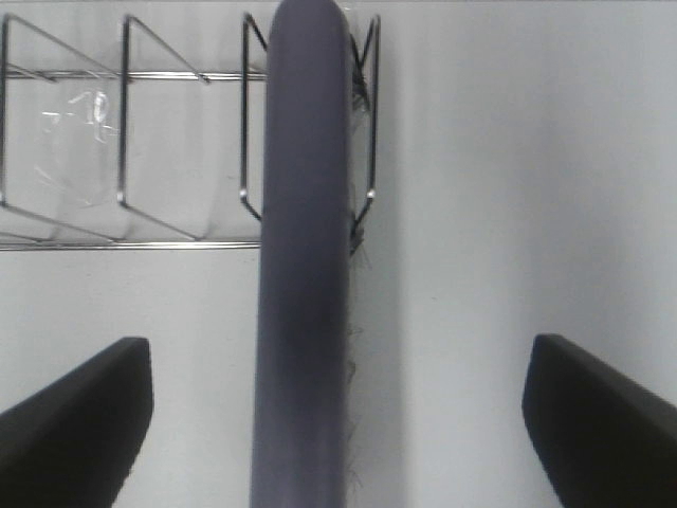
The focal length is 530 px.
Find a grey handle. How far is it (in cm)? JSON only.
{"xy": [304, 266], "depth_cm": 15.6}
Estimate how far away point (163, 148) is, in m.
0.260
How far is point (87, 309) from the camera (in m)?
0.256
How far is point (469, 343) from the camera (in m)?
0.258
